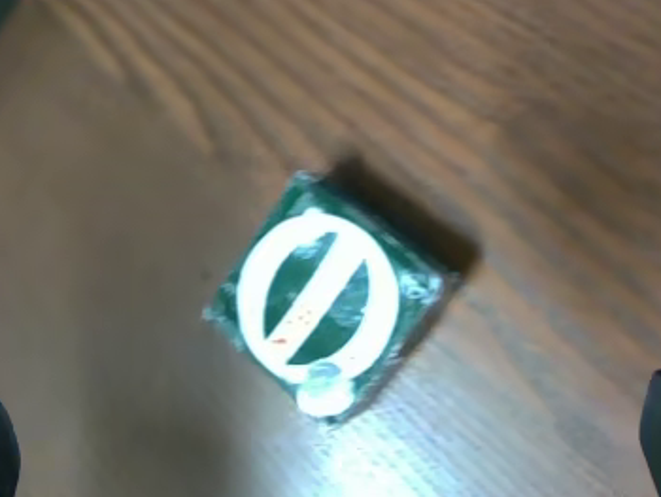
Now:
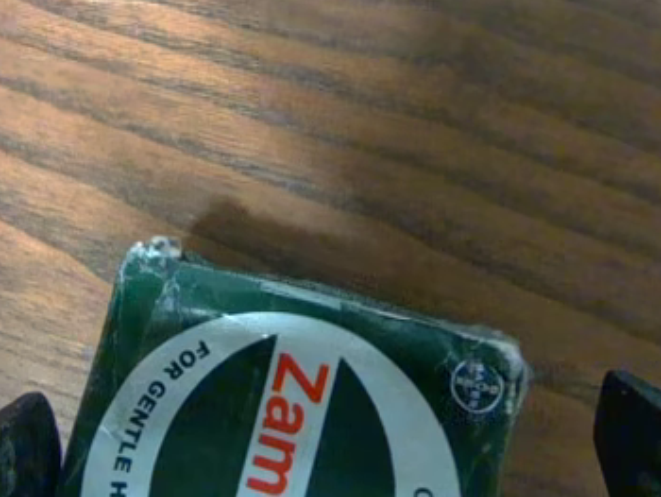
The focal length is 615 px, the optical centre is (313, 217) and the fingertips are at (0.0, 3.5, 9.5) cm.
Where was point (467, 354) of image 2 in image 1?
[416, 271]
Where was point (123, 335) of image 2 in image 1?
[279, 210]
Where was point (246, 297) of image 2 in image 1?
[336, 210]
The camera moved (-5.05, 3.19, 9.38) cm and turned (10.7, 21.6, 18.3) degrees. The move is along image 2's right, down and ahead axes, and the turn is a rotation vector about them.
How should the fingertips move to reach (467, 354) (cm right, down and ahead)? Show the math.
Same point in image 1: (416, 271)
Lens distortion: small
Without the rotation = (416, 271) rotated by (-10.7, -21.6, -18.3) degrees = (216, 391)
Shift in x = 216 − 467 = -251 px
Pixels from centre = 216 − 313 = -97 px
Depth = (focal length × move right − pixels from centre × move ahead) ÷ shift = (615 × (-5.05) − (-97) × 9.38) ÷ (-251) = (-3105.75 − (-909.86)) ÷ (-251) = -2195.89 ÷ (-251) = 8.7 cm
Right of the camera = (x − centre x) × depth ÷ focal length = (467 − 313) × 8.7 ÷ 615 = 2.2 cm
Down from the camera = (y − centre y) × depth ÷ focal length = (354 − 217) × 8.7 ÷ 615 = 1.9 cm
From the fingertips = (right, down, depth) − fingertips = (2.2, 1.9, 8.7) − (0.0, 3.5, 9.5) = (2.2, -1.6, -0.8) cm
Between the fingers? maybe
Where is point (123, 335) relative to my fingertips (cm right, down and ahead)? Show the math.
Same point in image 1: (279, 210)
Lens distortion: small
Without the rotation = (279, 210) rotated by (-10.7, -21.6, -18.3) degrees = (49, 383)
Shift in x = 49 − 123 = -74 px
Pixels from centre = 49 − 313 = -264 px
Depth = (focal length × move right − pixels from centre × move ahead) ÷ shift = (615 × (-5.05) − (-264) × 9.38) ÷ (-74) = (-3105.75 − (-2476.32)) ÷ (-74) = -629.43 ÷ (-74) = 8.5 cm
Right of the camera = (x − centre x) × depth ÷ focal length = (123 − 313) × 8.5 ÷ 615 = -2.6 cm
Down from the camera = (y − centre y) × depth ÷ focal length = (335 − 217) × 8.5 ÷ 615 = 1.6 cm
From the fingertips = (right, down, depth) − fingertips = (-2.6, 1.6, 8.5) − (0.0, 3.5, 9.5) = (-2.6, -1.9, -1.0) cm
Between the fingers? no
